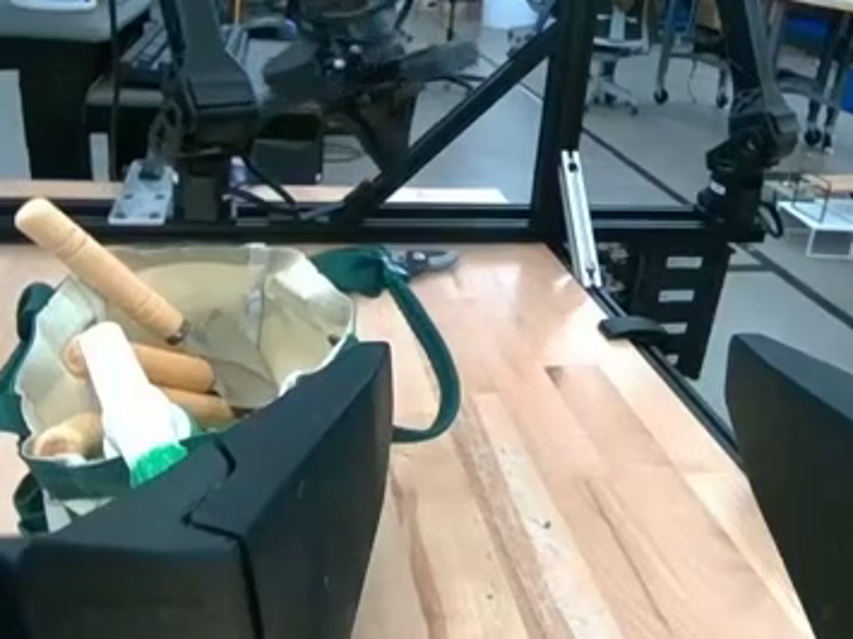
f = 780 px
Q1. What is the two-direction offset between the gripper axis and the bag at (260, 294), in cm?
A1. In the gripper's frame, pointing the fingers straight at the bag at (260, 294) calls for a shift of 12.3 cm to the left and 10.9 cm down.

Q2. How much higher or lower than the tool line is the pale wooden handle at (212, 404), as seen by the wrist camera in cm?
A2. Just 13.1 cm down.

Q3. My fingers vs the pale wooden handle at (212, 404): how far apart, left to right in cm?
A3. Roughly 12.7 cm to the left for the pale wooden handle at (212, 404).

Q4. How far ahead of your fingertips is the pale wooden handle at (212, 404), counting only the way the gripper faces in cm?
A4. That'd be 19.2 cm.

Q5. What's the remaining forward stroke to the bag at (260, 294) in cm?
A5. Something like 26.0 cm.

